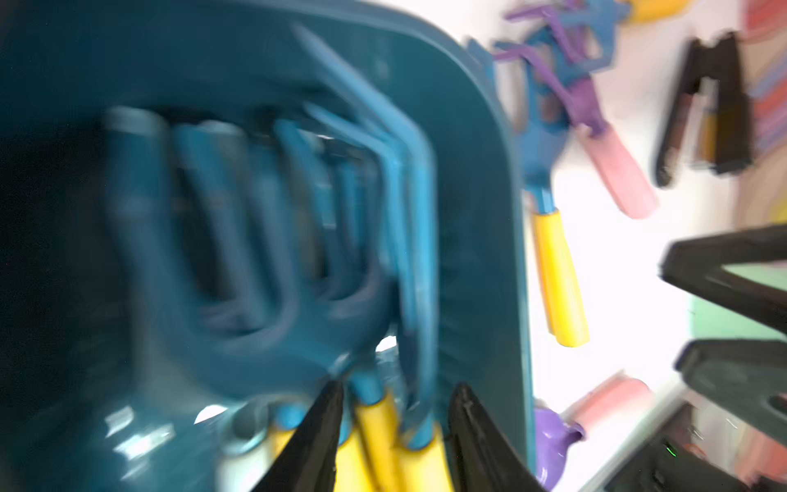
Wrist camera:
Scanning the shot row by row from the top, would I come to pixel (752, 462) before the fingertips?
No.

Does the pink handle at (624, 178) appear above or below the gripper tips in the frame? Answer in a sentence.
The pink handle at (624, 178) appears above the gripper tips in the frame.

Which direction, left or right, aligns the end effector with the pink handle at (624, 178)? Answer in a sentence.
Relative to the gripper, the pink handle at (624, 178) is on the right.

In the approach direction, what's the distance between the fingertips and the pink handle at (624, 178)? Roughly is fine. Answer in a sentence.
Looking down the gripper's axis, the fingertips are behind the pink handle at (624, 178) by 17 centimeters.

